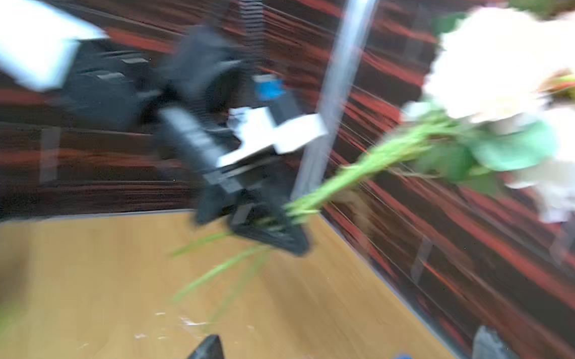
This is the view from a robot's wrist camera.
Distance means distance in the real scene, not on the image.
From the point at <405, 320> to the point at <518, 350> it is 22.2cm.
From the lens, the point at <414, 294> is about 77.2cm away.
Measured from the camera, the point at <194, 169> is 34.6cm away.
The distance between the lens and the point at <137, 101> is 35.1cm.
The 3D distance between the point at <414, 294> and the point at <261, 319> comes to 36.5cm.
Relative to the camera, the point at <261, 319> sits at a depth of 65.3cm.
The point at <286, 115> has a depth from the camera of 29.6cm.
